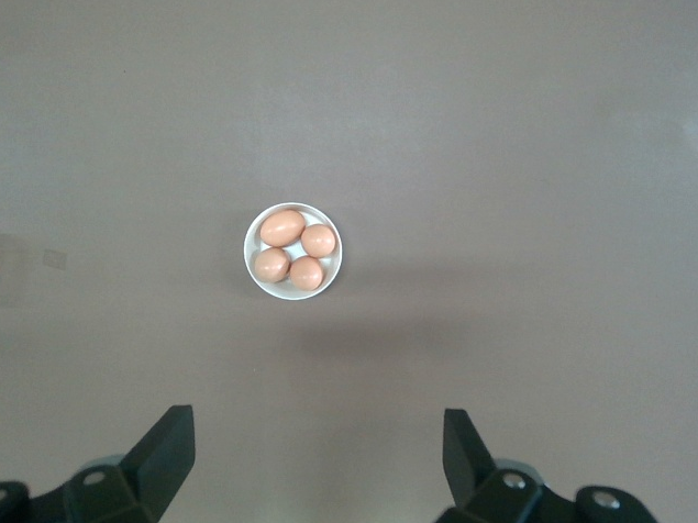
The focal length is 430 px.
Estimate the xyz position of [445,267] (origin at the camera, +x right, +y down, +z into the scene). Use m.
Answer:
(0.129, 0.008, 0.565)

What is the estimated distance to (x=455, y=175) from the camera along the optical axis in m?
0.545

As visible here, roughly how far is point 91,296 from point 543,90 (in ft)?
2.126

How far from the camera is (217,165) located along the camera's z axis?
0.544 m

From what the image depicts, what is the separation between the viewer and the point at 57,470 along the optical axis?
0.615m

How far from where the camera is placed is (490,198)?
550 millimetres

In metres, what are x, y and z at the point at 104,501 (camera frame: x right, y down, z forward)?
(-0.057, 0.056, 0.098)

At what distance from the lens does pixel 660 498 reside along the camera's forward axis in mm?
616

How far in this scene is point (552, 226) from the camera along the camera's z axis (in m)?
0.556

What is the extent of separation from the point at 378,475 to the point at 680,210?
550 mm

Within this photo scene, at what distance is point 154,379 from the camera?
1.942ft

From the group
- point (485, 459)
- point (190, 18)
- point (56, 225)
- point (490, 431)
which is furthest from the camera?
point (490, 431)

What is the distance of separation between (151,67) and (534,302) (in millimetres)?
580

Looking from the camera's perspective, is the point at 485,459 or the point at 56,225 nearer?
the point at 485,459

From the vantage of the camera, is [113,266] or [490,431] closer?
[113,266]

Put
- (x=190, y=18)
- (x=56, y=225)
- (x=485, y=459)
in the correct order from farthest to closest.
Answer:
(x=56, y=225) > (x=190, y=18) > (x=485, y=459)

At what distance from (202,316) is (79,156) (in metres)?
0.258

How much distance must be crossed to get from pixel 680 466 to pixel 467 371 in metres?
0.349

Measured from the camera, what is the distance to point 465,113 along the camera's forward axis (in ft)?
1.748

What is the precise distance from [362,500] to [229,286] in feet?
1.214

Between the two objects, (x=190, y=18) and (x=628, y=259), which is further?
(x=628, y=259)

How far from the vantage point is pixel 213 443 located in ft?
1.995

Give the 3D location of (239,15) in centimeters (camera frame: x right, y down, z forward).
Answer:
(-13.3, -29.9, 51.4)
